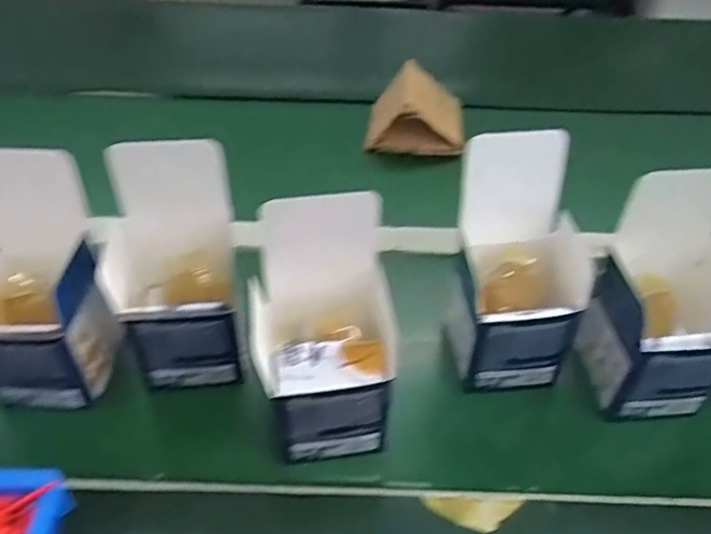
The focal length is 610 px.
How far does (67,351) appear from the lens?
0.44 m

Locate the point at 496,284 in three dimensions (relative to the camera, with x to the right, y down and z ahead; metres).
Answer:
(0.110, 0.014, 0.477)

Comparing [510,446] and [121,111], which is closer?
[510,446]

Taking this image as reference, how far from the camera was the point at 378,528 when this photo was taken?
0.44m

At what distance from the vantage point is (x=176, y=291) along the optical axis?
0.48 m

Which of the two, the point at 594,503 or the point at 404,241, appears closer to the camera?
the point at 594,503

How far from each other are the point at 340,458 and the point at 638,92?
1374 millimetres

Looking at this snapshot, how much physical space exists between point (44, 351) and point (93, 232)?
3.67 inches

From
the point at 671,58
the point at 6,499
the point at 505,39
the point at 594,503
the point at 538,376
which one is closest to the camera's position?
the point at 6,499

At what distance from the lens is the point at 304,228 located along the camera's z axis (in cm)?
41.8

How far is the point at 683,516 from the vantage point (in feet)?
1.41

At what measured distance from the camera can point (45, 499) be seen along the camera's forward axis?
382 mm

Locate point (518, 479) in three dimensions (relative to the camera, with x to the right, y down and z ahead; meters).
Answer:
(0.141, 0.184, 0.526)

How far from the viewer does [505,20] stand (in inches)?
46.59

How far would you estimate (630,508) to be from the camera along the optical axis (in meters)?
0.43

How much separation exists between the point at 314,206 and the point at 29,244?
23.2 cm

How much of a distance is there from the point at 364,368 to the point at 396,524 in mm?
113

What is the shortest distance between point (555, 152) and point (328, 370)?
0.772ft

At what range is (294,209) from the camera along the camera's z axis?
409mm

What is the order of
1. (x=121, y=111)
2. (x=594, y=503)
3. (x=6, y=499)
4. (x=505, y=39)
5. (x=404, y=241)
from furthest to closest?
(x=505, y=39), (x=121, y=111), (x=404, y=241), (x=594, y=503), (x=6, y=499)

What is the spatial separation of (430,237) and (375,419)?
0.789 feet

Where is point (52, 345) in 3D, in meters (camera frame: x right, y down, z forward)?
(-0.216, 0.056, 0.435)

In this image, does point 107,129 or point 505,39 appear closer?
point 107,129
